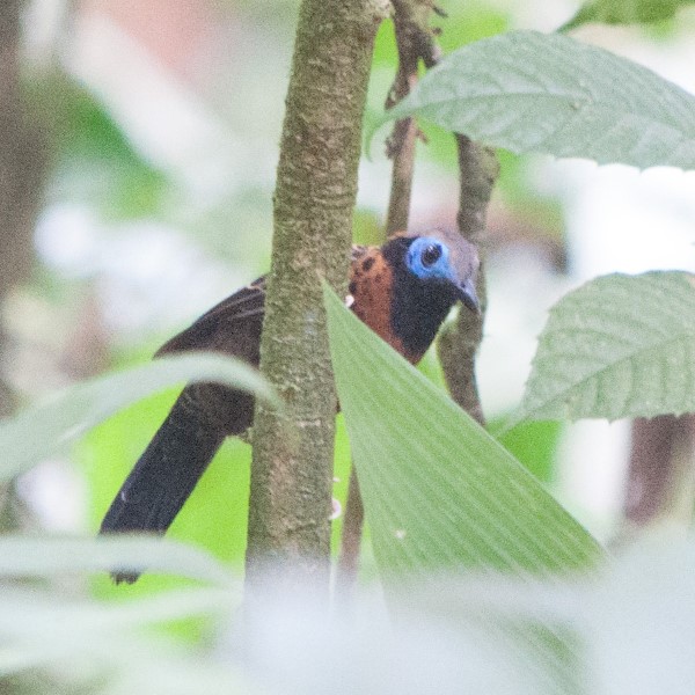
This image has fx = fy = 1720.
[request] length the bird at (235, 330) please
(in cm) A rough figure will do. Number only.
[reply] 18
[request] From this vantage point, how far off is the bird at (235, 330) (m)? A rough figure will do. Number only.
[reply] 0.65
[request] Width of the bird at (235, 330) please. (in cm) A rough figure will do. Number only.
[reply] 7
